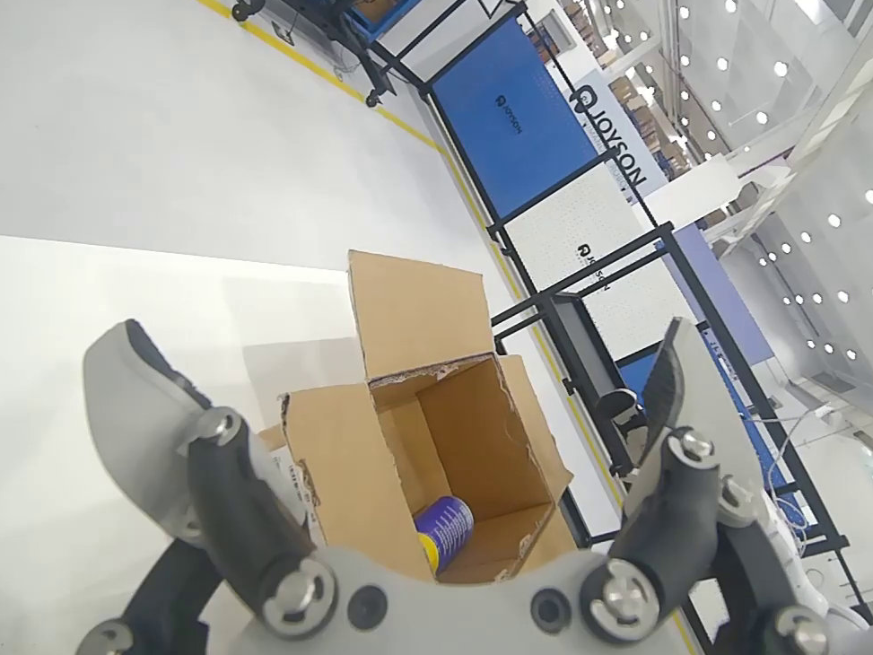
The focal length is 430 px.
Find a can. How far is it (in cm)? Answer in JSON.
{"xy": [444, 526], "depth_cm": 51.5}
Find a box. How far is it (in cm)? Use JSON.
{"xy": [444, 414], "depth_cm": 67.4}
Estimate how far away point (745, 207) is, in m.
5.159
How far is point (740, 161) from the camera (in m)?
4.386
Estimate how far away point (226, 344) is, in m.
0.463
